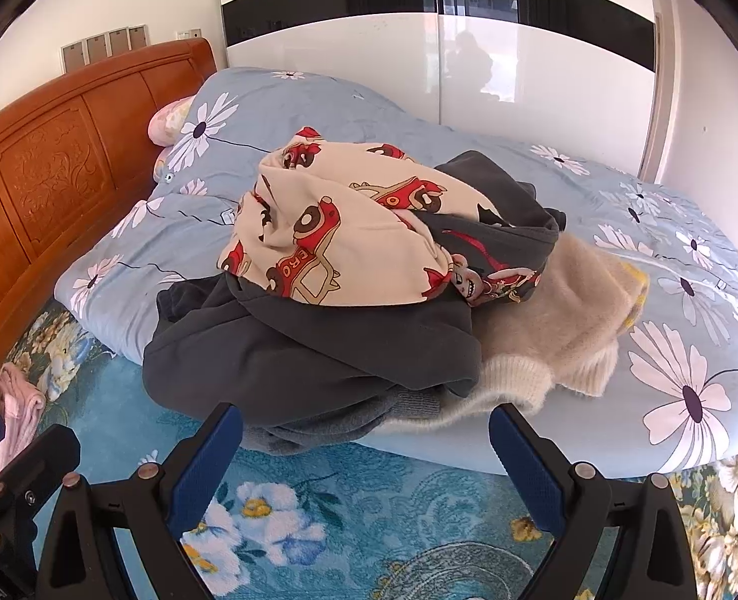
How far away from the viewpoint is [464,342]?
7.47 inches

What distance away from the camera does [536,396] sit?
8.11 inches

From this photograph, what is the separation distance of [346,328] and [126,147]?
1.05 m

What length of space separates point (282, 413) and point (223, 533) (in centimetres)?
15.3

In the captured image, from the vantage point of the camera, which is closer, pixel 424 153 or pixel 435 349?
pixel 435 349

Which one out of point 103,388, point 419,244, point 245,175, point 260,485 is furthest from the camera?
point 245,175

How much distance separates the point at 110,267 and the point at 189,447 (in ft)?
1.91

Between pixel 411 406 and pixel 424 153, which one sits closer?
pixel 411 406

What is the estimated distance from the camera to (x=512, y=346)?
22.2 centimetres

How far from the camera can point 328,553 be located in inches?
7.69

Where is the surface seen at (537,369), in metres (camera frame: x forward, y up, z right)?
(0.209, -0.052, 0.130)

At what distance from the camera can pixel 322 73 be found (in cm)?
112.0

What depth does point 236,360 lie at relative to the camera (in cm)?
23.1

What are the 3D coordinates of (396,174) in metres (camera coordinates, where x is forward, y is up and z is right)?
(0.215, 0.093, 0.020)

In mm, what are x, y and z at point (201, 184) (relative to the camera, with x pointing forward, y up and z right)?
(582, 264, -368)

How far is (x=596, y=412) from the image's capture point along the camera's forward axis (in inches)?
8.73

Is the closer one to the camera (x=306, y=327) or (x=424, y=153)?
(x=306, y=327)

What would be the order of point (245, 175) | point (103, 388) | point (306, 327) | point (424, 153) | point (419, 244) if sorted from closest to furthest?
point (419, 244) → point (306, 327) → point (103, 388) → point (245, 175) → point (424, 153)

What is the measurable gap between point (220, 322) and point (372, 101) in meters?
0.89

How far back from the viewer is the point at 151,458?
257 mm

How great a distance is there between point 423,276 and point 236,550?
284 mm

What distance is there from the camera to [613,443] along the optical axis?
0.20m

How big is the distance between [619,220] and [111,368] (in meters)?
1.01
